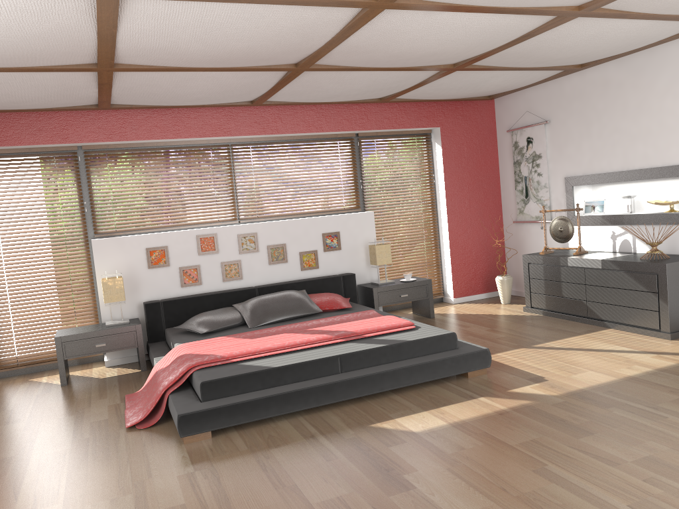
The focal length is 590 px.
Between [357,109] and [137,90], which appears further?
[357,109]

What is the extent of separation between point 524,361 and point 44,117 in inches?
183

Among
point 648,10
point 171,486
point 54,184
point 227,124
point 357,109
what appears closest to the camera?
point 171,486

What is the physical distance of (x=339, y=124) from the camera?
21.0 ft

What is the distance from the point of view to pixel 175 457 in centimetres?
325

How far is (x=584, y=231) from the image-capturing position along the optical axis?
6.08 metres

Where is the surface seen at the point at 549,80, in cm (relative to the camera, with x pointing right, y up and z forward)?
(214, 177, 598)

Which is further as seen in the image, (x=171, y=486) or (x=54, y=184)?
(x=54, y=184)

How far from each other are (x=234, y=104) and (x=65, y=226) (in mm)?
2000

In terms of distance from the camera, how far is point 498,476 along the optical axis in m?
2.68

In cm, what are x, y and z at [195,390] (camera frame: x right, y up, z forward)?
(-93, -88, 379)

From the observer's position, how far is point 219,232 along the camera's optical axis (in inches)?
231

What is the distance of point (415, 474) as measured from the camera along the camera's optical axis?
2786mm

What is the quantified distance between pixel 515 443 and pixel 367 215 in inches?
149

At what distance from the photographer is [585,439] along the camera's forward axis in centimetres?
298

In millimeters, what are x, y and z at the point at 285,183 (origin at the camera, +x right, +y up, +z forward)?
(-594, 783, 6461)

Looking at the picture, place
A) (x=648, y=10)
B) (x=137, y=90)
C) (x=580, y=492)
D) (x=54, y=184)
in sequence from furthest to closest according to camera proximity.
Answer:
(x=54, y=184) → (x=137, y=90) → (x=648, y=10) → (x=580, y=492)

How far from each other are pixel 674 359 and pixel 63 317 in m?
5.21

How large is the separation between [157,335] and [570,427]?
378cm

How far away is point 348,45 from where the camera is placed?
3.94 metres

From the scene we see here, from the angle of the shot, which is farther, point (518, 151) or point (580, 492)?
point (518, 151)

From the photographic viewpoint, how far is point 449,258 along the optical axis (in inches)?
277

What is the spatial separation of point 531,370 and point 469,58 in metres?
2.50
